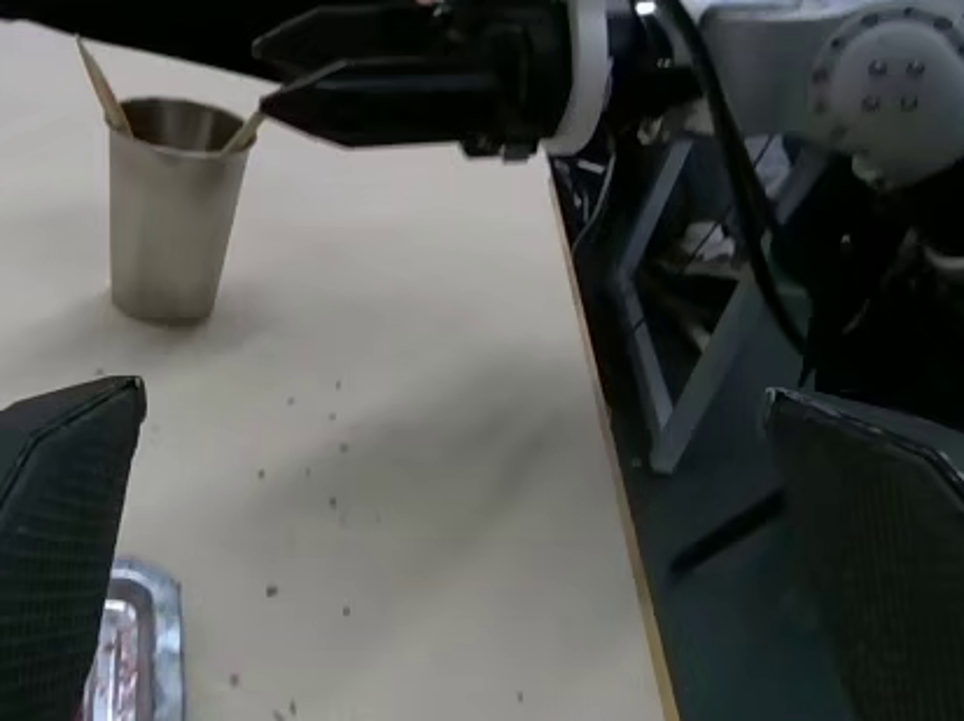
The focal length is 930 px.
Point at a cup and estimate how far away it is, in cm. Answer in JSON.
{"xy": [171, 215], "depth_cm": 36.9}
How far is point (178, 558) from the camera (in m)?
0.297
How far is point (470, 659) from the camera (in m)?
0.293
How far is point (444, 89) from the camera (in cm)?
29.8
